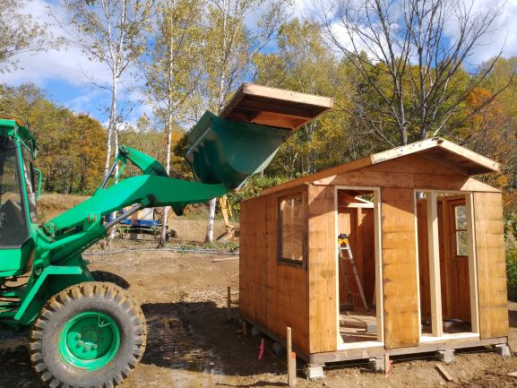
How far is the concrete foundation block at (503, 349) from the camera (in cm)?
611.3
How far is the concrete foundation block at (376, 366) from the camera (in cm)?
539.5
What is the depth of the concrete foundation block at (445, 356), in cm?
578.1
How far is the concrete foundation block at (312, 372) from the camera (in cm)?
508.2
